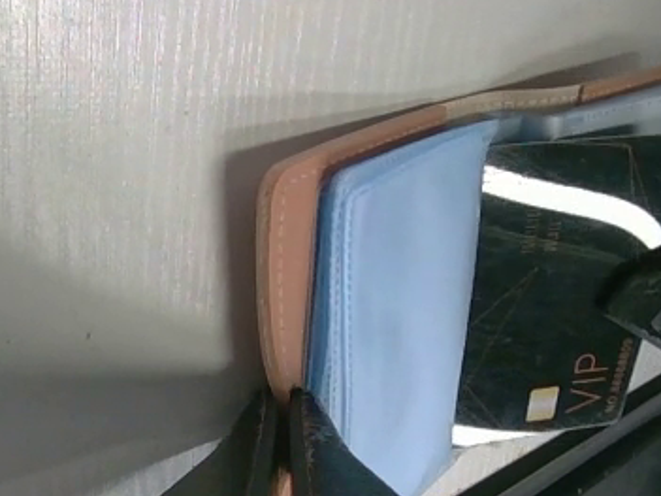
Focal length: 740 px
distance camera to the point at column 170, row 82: 11 centimeters
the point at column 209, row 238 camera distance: 13 centimeters
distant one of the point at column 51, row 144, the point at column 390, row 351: the point at column 390, row 351
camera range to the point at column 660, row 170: 20 centimeters
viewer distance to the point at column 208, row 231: 12 centimeters
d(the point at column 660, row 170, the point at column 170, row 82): 14 centimeters
